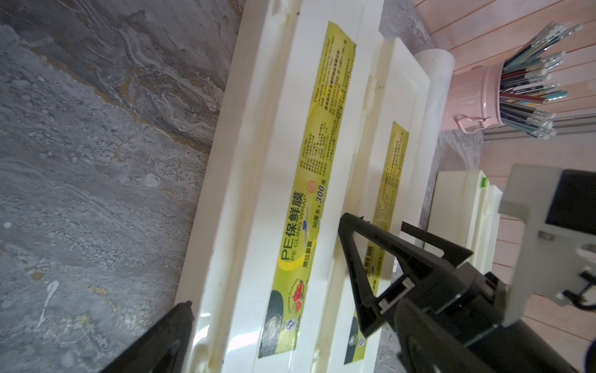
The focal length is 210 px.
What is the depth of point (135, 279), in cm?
16.3
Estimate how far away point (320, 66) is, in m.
0.14
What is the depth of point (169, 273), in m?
0.18
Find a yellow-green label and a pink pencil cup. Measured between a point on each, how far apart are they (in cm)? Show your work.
Yellow-green label: pixel (321, 131), depth ≈ 14.5 cm
Pink pencil cup: pixel (470, 114), depth ≈ 34.3 cm
Difference in the image plane ≈ 28.4 cm
Depth difference = 34.3 − 14.5 = 19.8 cm
Total distance = √(difference in the image plane² + depth difference²) = √(28.4² + 19.8²) = 34.6 cm
